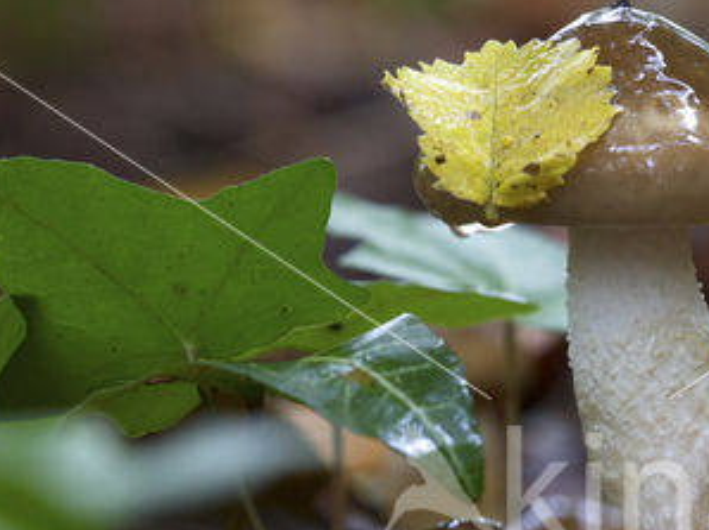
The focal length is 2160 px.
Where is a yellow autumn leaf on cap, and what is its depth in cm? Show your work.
Location: (507, 117)
Edge pixels: (417, 141), (615, 91)
Size in pixels = √((615 - 417)² + (141 - 91)²) = 204 px
Physical size ≈ 2.3 cm
Depth = focal length · physical size / size in pixels = 2160 · 2.3 / 204 = 24.4 cm
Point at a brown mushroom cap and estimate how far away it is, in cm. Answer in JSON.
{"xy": [674, 139], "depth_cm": 23.8}
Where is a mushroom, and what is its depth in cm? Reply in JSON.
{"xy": [664, 317], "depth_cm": 26.3}
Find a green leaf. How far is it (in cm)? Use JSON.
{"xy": [141, 276], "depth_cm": 23.5}
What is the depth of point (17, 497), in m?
0.16
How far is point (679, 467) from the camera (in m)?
0.26
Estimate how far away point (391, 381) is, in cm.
22.7
